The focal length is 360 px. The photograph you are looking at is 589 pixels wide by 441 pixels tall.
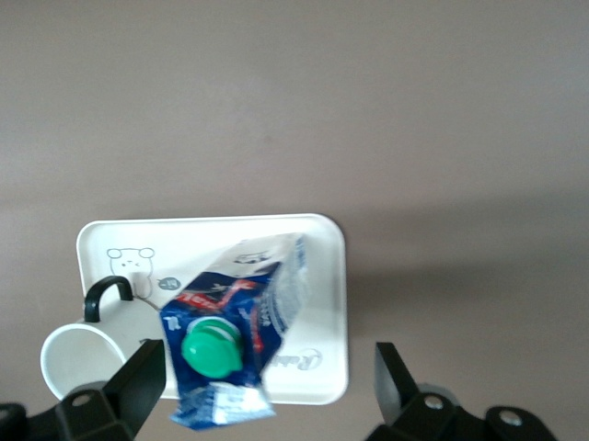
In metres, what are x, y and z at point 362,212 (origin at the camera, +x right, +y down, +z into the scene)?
(0.069, -0.010, 0.376)

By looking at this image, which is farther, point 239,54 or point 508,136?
point 239,54

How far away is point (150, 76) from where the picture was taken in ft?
1.258

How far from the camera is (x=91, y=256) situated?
0.432 metres

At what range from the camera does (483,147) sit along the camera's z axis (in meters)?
0.349

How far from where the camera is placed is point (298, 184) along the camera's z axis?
38.0 centimetres

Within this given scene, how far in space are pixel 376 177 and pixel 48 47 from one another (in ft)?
1.283

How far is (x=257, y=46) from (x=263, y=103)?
5.7 cm

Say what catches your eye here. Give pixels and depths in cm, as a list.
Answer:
- cup (81, 359): 39.9 cm
- milk (234, 322): 17.5 cm

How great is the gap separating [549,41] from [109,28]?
441mm

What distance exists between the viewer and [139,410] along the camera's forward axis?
127mm

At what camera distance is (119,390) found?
4.46 inches

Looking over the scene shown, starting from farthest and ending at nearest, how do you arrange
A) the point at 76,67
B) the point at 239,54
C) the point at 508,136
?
the point at 76,67 > the point at 239,54 > the point at 508,136

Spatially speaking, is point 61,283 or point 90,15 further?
point 61,283

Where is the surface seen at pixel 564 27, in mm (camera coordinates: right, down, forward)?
(244, -178, 322)

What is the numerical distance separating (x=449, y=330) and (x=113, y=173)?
416 mm

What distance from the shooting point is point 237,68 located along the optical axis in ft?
1.212

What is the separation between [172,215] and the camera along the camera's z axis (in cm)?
40.7
